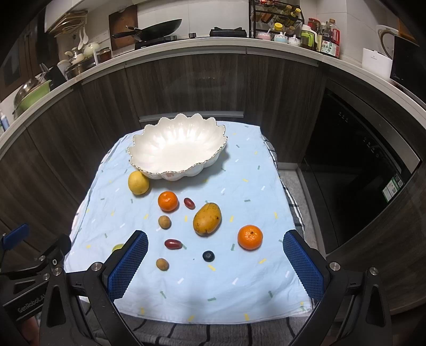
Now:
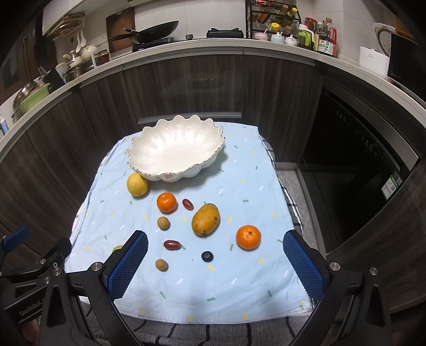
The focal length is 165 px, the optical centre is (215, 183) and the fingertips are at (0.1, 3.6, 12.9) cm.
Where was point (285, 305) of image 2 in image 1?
[286, 306]
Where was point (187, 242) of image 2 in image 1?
[188, 241]
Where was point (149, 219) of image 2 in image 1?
[150, 218]
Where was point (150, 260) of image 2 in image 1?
[150, 259]
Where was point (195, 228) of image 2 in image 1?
[197, 228]
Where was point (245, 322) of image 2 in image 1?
[245, 322]
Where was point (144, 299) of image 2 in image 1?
[144, 299]
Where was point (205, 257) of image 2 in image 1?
[206, 257]
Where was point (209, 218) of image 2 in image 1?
[211, 218]
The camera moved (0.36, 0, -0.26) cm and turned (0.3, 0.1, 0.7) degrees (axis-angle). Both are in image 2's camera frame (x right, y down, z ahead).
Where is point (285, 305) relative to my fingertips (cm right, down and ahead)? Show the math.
Same point in image 1: (286, 306)
Lens distortion: too large to triangulate
Depth by eye ~ 20.4 cm
Right of the camera ~ 11.9 cm
Down from the camera ~ 20.7 cm
Offset = (right, down, depth) - fingertips = (11.9, 20.7, 20.4) - (0.1, 3.6, 12.9) = (11.8, 17.1, 7.5) cm
Would closing now pinch that exact spot? no
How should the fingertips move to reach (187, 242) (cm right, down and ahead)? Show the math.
Same point in image 1: (188, 241)
Lens distortion: small
Without the rotation = (188, 241) rotated by (-0.3, -0.1, -0.7) degrees = (188, 242)
Shift in x = 188 - 187 = 1 px, too small to triangulate
Depth by eye ~ 31.0 cm
Right of the camera ~ -5.6 cm
Down from the camera ~ 11.6 cm
Offset = (right, down, depth) - fingertips = (-5.6, 11.6, 31.0) - (0.1, 3.6, 12.9) = (-5.7, 8.0, 18.1) cm
Would closing now pinch that exact spot? no
